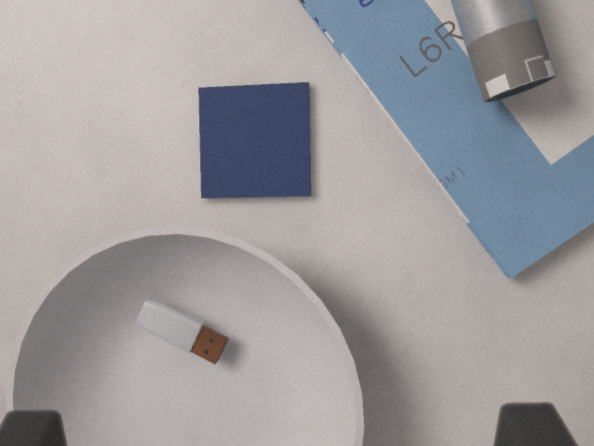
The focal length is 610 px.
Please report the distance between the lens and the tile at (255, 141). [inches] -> Approx. 10.3 in.
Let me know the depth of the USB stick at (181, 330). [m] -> Approx. 0.258 m.
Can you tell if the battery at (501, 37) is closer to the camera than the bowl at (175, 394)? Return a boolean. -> True
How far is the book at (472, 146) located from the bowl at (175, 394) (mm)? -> Approx. 165 mm.
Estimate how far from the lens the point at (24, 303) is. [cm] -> Approx. 28.5 cm.
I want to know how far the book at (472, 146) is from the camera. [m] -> Approx. 0.244 m.
